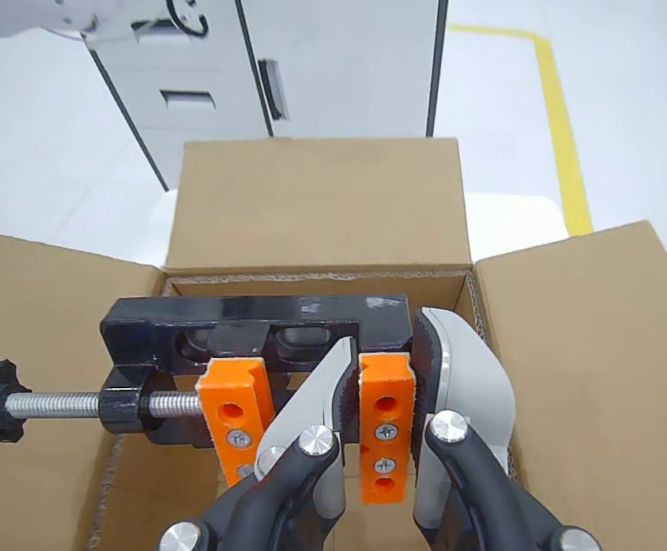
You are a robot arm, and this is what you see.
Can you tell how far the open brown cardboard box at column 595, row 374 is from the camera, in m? That's 0.191 meters.
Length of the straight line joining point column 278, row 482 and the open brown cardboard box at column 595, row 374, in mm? It comes to 195 millimeters.
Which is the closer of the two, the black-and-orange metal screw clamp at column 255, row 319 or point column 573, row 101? The black-and-orange metal screw clamp at column 255, row 319 is nearer the lens.
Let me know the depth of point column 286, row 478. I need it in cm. Its depth is about 7.4 centimeters.
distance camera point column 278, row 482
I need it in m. Point column 278, row 482 sits about 0.074 meters away.
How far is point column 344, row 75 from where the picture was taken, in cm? Somewhere near 80.2 centimeters.
